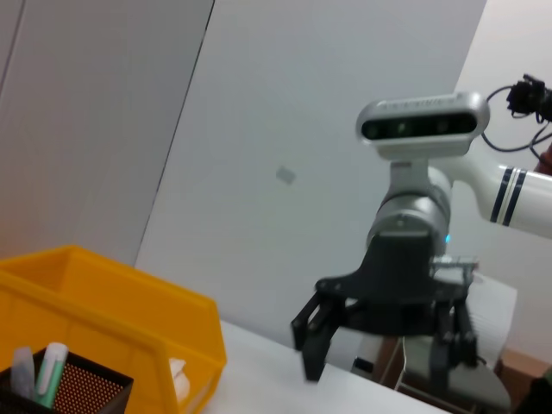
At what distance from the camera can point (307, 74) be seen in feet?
2.878

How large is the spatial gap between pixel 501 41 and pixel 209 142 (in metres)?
1.780

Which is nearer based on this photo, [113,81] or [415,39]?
[113,81]

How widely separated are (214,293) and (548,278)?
85.12 inches

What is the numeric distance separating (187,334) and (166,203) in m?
0.386

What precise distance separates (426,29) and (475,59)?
1.551 meters

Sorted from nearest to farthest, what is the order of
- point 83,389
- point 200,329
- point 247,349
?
1. point 83,389
2. point 200,329
3. point 247,349

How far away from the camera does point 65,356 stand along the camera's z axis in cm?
38.9

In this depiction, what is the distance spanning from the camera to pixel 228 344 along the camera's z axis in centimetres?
76.0

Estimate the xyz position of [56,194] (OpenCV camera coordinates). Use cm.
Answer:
(-24.5, -1.7, 60.8)

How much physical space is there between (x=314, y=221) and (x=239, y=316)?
8.43 inches

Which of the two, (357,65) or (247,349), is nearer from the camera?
(247,349)

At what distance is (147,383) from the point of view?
45.2 cm

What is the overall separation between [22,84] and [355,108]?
20.96 inches

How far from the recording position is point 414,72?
0.856 m

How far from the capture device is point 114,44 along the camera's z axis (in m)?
0.623

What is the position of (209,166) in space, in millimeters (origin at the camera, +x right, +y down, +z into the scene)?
(-106, -74, 911)

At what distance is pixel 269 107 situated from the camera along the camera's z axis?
890 mm

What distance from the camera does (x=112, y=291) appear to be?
59.2 centimetres

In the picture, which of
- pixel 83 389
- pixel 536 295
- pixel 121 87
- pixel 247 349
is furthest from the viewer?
pixel 536 295

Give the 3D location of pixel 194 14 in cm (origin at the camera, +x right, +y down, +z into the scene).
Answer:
(-11.8, -30.4, 82.2)

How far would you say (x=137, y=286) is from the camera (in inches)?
23.17

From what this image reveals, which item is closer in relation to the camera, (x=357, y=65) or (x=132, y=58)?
(x=132, y=58)
